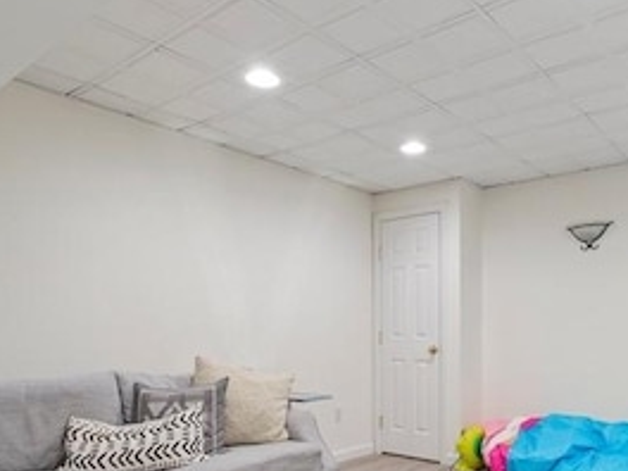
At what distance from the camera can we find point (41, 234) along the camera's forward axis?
3.27 metres

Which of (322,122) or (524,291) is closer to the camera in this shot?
(322,122)

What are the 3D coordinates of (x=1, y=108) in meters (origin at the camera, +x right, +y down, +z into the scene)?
(-1.56, -0.58, 3.26)

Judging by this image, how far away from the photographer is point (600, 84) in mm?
2879

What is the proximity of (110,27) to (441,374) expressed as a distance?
336 centimetres

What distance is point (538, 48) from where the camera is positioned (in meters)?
2.61

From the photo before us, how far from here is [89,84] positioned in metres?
3.32

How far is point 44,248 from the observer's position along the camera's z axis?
3259mm

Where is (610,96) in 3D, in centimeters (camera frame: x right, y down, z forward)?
(173, -76, 300)

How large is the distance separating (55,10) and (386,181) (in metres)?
3.04

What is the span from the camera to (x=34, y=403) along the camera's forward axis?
2.66 meters

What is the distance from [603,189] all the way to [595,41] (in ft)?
6.87

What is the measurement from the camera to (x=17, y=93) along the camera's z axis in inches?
131

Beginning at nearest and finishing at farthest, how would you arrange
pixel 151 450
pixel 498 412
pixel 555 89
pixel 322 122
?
pixel 151 450 < pixel 555 89 < pixel 322 122 < pixel 498 412

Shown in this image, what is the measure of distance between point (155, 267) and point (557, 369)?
3286mm

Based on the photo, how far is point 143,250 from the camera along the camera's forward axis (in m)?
3.64

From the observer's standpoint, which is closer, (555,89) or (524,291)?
(555,89)

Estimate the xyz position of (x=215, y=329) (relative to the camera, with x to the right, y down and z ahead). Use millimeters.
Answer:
(-656, 734, 3888)

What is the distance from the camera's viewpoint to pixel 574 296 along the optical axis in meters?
4.21

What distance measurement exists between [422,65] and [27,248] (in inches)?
91.5

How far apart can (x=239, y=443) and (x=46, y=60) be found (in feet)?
7.16

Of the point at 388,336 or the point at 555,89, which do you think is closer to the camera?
the point at 555,89

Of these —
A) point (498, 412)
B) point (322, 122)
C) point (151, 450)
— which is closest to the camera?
point (151, 450)
